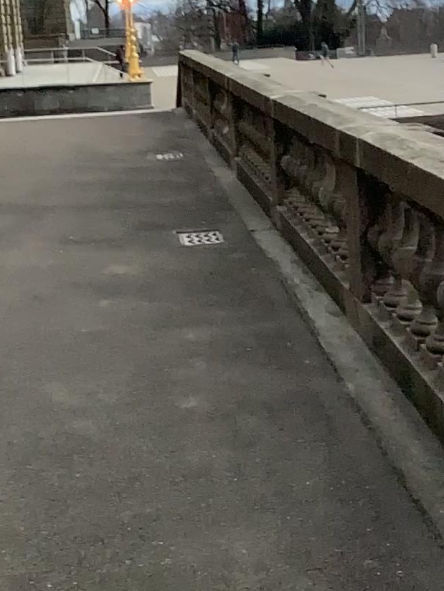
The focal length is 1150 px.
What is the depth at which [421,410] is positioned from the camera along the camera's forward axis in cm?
471

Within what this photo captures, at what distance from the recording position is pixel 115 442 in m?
4.60

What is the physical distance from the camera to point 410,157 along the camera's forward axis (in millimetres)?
4361

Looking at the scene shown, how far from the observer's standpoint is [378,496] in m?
4.00
